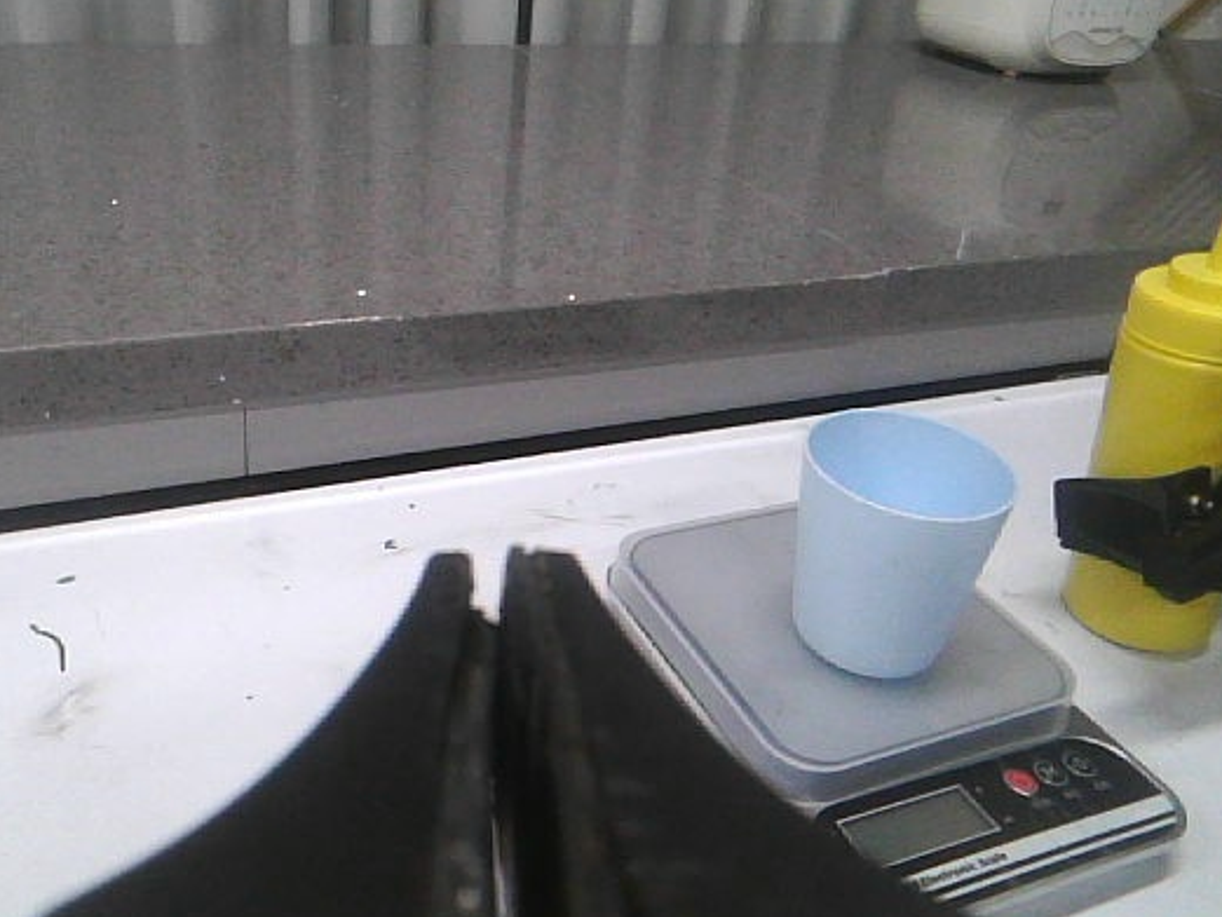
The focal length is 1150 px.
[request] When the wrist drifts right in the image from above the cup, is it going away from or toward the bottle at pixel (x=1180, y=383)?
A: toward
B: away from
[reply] A
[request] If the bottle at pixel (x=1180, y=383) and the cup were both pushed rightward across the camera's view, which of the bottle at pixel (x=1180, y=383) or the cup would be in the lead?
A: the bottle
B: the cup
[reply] A
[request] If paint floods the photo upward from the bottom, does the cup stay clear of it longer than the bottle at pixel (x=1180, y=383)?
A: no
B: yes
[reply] A
